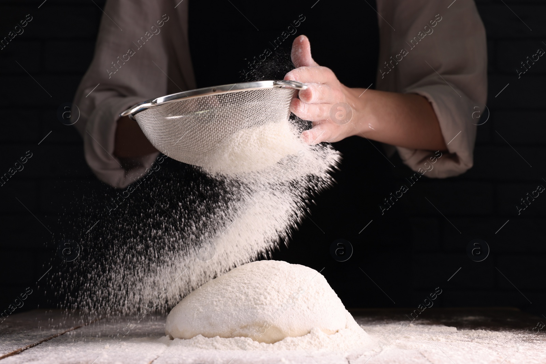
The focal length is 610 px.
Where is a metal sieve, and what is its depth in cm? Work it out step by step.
Location: (211, 117)
Opposite edges: (144, 133), (306, 87)
Size in the image = √((306 - 144)² + (133 - 87)²) = 168 px
True size ≈ 19.4 cm
Depth = focal length · true size / size in the image = 610 · 19.4 / 168 = 70.4 cm
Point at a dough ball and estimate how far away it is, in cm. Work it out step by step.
Location: (260, 304)
Opposite edges: (170, 312), (338, 298)
Size in the image = √((338 - 170)² + (312 - 298)²) = 169 px
True size ≈ 19.0 cm
Depth = focal length · true size / size in the image = 610 · 19.0 / 169 = 68.6 cm
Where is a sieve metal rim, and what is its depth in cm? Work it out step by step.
Location: (211, 91)
Opposite edges: (119, 114), (306, 84)
Size in the image = √((306 - 119)² + (114 - 84)²) = 189 px
True size ≈ 20.0 cm
Depth = focal length · true size / size in the image = 610 · 20.0 / 189 = 64.6 cm
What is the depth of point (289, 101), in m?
0.718
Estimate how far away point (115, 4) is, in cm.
102.6
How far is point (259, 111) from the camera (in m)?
0.698
